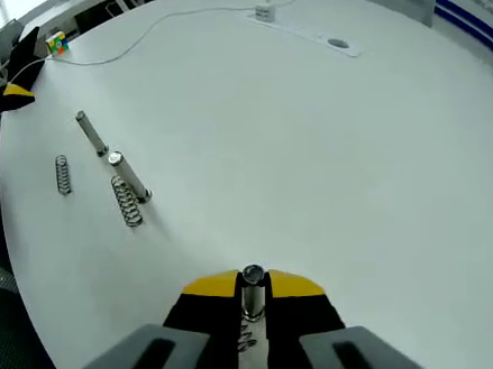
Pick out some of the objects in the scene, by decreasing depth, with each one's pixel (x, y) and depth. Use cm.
1. white power strip: [339, 44]; 38.3 cm
2. metal coil spring: [64, 185]; 19.4 cm
3. metal coil spring: [128, 205]; 18.6 cm
4. metal coil spring: [246, 341]; 12.6 cm

